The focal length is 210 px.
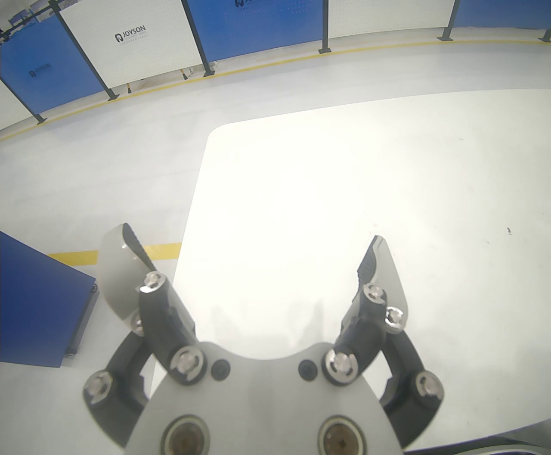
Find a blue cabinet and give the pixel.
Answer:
(38, 301)

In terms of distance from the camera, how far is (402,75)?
1844mm

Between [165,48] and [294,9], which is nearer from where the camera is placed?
[294,9]

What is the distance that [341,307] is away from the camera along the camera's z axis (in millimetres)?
248

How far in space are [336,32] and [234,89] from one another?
138.7cm

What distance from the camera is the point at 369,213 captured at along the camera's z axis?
315 millimetres

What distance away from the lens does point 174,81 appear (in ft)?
9.148

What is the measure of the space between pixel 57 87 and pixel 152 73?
1.480m

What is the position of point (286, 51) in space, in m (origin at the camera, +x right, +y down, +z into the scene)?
(0.248, -2.267, 2.573)

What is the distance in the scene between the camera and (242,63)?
2.667 metres

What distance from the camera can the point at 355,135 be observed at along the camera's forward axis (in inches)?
16.73

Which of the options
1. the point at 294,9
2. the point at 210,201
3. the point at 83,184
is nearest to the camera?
the point at 210,201

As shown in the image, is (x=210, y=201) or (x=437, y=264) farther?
(x=210, y=201)

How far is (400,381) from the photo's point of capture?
0.070 metres

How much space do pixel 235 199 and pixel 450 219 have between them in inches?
13.28

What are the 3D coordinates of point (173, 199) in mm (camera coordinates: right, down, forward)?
(-655, -193, 1427)

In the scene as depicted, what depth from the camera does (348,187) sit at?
351 mm

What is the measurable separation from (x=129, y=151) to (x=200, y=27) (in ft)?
5.566
